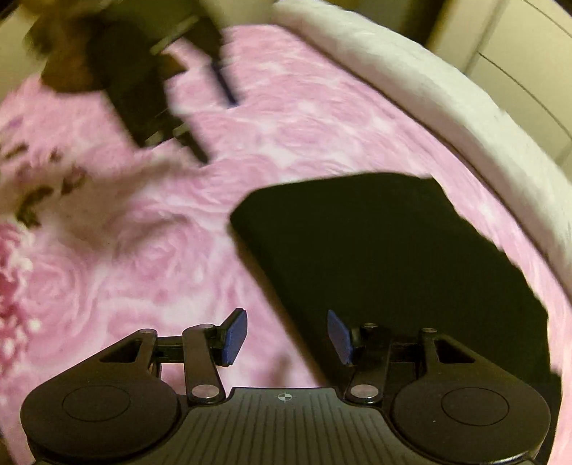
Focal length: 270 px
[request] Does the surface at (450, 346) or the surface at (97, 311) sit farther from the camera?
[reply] the surface at (97, 311)
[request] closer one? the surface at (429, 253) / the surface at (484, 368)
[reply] the surface at (484, 368)
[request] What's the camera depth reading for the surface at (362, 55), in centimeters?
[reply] 53.1 centimetres
